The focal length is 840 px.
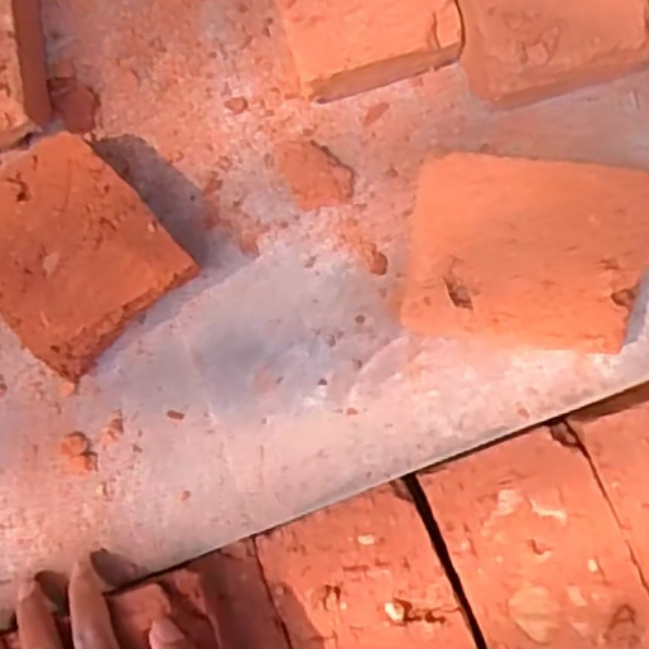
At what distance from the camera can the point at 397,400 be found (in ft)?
1.699

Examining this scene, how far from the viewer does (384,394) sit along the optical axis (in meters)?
0.518

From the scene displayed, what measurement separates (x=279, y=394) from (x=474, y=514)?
5.66 inches

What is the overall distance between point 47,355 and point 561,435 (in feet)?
1.058

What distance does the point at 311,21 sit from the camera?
1.588 ft

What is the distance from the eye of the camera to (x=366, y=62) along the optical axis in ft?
1.590

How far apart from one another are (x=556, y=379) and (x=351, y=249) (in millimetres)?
147

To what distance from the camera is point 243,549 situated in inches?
21.05

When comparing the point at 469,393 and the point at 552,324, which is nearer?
the point at 552,324

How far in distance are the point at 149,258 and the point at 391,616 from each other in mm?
262

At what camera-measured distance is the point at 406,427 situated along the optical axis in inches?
20.38

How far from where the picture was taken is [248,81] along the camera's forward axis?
20.87 inches

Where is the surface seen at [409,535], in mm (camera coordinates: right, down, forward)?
(52, 130, 533)

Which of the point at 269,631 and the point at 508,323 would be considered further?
the point at 269,631

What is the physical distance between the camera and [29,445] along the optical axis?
51.3 cm

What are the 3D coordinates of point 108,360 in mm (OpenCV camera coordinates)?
(-134, 22, 520)

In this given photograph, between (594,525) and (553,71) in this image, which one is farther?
(594,525)

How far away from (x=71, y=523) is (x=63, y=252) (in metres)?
0.167

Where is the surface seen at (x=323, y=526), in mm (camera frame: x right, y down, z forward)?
(-1, 126, 537)

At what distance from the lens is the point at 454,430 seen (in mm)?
519

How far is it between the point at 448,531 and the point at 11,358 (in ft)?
0.965
